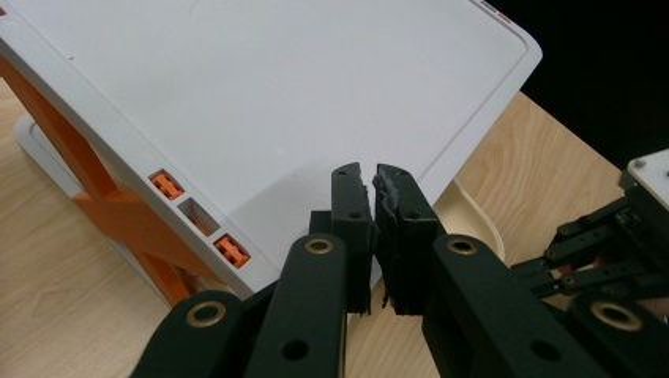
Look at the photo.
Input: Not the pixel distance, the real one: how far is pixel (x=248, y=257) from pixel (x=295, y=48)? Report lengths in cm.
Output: about 9.6 centimeters
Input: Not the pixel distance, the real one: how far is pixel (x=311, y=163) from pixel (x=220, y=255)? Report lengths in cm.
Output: about 4.5 centimeters
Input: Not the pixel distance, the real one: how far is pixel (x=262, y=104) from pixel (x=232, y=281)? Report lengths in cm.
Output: about 6.5 centimeters
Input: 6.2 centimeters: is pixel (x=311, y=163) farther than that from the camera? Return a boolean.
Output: true
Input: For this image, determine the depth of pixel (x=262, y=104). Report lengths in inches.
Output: about 5.0 inches
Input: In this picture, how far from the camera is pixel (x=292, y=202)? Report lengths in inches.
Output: about 4.3 inches
